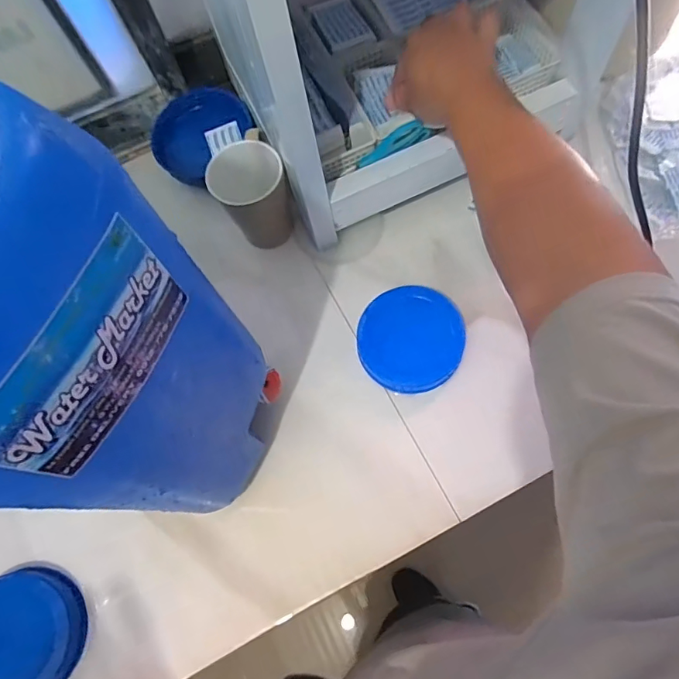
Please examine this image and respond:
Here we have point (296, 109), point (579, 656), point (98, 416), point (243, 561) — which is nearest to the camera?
point (579, 656)

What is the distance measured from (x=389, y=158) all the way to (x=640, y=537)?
17.50 inches

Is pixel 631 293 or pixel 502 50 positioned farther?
pixel 502 50

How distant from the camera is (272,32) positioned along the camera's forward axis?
1.113ft

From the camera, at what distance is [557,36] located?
0.543 meters

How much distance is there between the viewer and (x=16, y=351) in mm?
179

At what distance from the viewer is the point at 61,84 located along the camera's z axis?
0.580m

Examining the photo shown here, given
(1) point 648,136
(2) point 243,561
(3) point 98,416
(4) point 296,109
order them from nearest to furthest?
(3) point 98,416, (4) point 296,109, (2) point 243,561, (1) point 648,136

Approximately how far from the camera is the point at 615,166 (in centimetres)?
57.7

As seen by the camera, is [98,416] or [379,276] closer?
[98,416]

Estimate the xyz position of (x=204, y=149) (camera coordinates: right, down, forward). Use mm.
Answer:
(-165, -234, 627)

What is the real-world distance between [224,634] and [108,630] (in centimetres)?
11.8

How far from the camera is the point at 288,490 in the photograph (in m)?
0.503

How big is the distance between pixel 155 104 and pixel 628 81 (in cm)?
57.6

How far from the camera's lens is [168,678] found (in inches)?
17.40

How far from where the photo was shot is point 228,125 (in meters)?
0.625

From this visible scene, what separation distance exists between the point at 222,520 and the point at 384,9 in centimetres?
61.2

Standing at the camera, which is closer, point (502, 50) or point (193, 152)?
point (502, 50)

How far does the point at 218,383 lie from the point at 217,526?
23.6 cm

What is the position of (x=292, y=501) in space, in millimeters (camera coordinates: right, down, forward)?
(-49, 175, 498)

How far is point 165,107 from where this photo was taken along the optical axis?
2.086ft

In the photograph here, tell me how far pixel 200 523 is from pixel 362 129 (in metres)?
0.453

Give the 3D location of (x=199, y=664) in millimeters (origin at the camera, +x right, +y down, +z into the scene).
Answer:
(-135, 317, 446)
